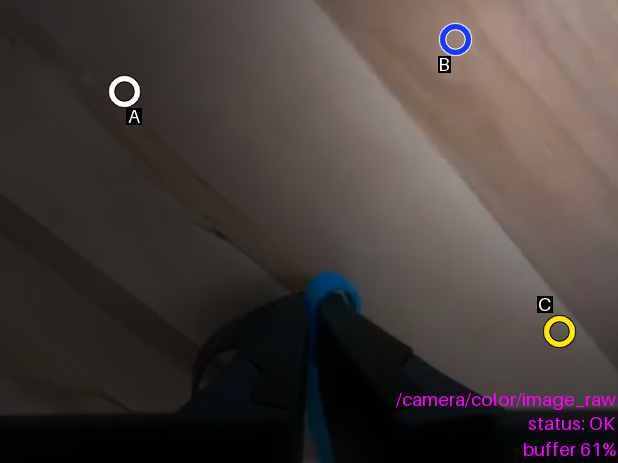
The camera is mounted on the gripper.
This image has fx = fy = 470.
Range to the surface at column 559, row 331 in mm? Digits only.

129

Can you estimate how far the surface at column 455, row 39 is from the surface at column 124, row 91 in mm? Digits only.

68

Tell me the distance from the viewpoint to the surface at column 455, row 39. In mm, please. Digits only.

90

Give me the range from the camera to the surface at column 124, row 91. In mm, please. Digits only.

98

